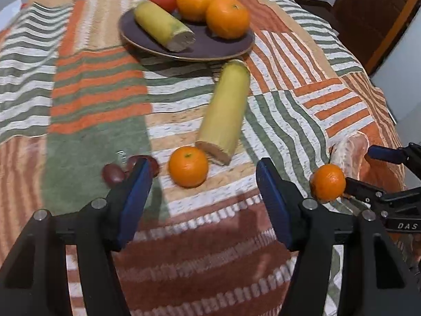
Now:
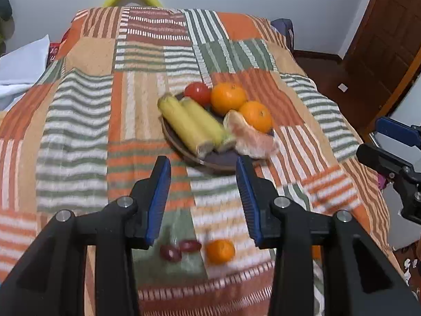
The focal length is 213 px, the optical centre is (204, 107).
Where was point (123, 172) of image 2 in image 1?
[70, 84]
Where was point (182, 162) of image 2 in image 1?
[138, 66]
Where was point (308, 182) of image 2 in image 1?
[303, 92]
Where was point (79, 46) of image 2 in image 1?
out of view
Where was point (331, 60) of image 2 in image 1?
[320, 7]
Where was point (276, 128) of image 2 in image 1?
[258, 31]
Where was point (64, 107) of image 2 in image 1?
[18, 35]
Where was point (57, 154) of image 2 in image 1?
[5, 80]
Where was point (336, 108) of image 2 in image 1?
[328, 25]
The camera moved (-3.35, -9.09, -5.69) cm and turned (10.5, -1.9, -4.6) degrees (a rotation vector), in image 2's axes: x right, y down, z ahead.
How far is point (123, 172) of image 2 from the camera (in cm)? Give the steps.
Match in image 1: (70, 84)
Lens distortion: too large to triangulate
Estimated depth ≈ 27.5 cm
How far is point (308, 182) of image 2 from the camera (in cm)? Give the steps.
Match in image 1: (303, 92)
Lens distortion: too large to triangulate
Estimated depth ≈ 32.0 cm
